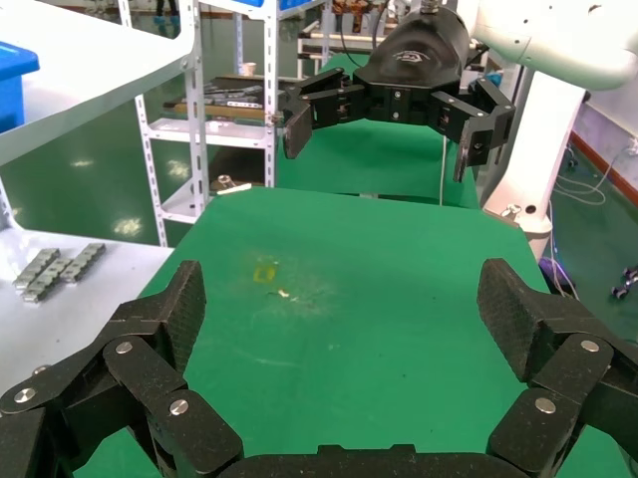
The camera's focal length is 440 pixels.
pixel 73,270 z-depth: 0.773 m.
pixel 375,332 camera depth: 0.557 m.
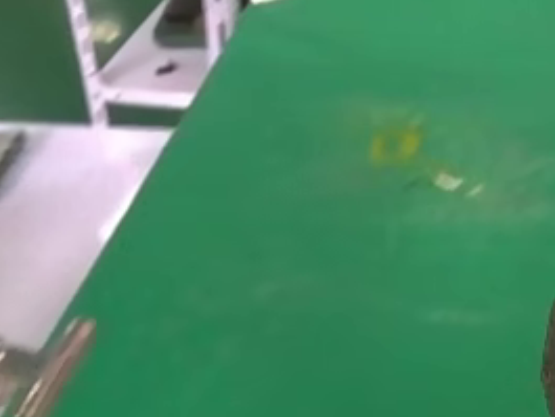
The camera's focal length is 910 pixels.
pixel 15,244 z-depth: 0.734 m.
pixel 65,204 camera depth: 0.776 m.
